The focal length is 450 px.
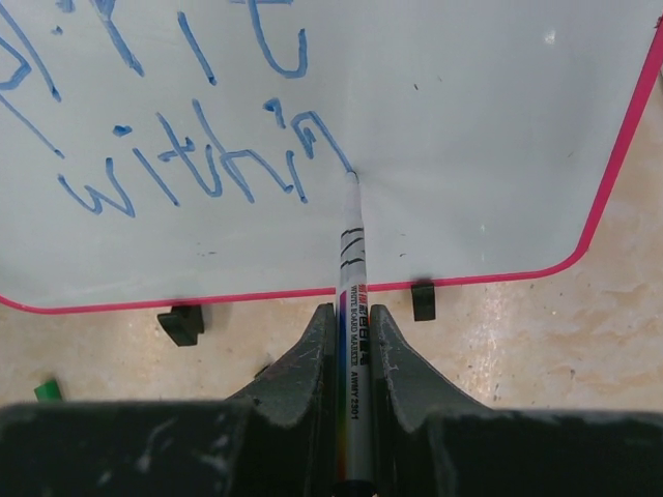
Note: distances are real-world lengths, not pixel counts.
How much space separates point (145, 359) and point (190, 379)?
3.4 centimetres

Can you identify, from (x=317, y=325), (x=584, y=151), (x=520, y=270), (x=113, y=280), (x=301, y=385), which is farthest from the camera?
(x=113, y=280)

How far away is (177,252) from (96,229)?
0.039m

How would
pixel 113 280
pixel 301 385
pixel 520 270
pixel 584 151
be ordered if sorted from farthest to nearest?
pixel 113 280, pixel 520 270, pixel 584 151, pixel 301 385

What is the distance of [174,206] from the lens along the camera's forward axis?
214mm

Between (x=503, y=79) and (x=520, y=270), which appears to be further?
(x=520, y=270)

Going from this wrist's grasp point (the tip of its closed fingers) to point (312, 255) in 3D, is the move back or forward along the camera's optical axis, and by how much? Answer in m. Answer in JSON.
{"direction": "forward", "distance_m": 0.089}

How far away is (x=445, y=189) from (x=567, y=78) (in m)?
0.064

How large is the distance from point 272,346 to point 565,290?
0.193 m

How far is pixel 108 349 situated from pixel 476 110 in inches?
11.31

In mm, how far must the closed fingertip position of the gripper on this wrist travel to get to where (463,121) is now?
82

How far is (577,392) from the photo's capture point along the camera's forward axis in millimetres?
276

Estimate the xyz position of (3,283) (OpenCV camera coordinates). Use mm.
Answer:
(-189, 20, 275)

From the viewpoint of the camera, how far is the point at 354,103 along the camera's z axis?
6.41 inches

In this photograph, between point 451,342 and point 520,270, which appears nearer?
point 520,270

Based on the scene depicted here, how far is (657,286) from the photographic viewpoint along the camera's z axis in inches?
10.33

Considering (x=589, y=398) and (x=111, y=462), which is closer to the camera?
(x=111, y=462)

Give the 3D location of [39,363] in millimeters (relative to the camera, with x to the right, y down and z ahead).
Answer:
(-203, 81, 329)

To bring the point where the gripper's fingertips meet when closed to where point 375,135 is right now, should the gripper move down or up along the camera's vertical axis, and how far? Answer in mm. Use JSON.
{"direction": "up", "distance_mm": 65}

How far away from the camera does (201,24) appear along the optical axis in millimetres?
144

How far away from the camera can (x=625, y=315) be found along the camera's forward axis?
0.267 m

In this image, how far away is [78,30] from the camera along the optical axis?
0.489 ft

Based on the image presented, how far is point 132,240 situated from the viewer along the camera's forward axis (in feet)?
0.777

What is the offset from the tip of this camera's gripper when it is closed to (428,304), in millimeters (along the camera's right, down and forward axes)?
(46, 11, 104)

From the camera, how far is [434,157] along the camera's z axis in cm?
18.0

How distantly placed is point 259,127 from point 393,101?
5.2cm

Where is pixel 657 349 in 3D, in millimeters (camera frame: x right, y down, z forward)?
(208, 64, 266)
